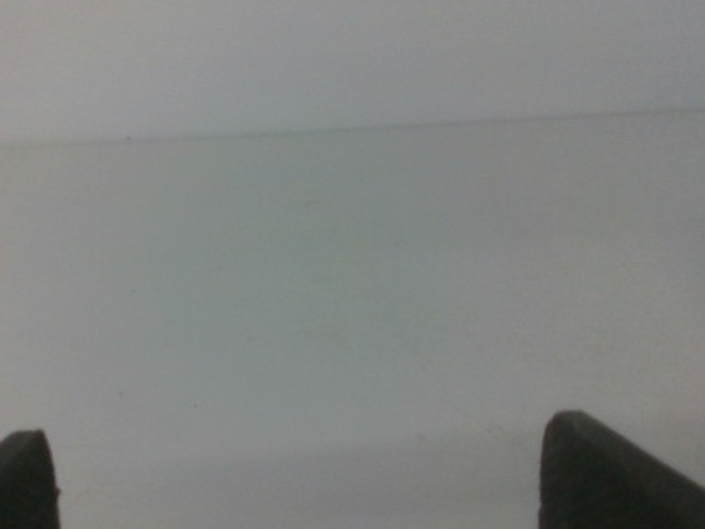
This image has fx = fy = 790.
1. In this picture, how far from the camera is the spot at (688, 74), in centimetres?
About 67.5 cm
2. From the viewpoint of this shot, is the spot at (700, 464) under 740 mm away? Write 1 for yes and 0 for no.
1
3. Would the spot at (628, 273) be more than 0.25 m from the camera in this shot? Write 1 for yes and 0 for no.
1
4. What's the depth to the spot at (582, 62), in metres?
About 0.652 m
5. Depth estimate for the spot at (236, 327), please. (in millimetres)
About 417 mm
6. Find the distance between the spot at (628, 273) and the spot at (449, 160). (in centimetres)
About 17.1 cm
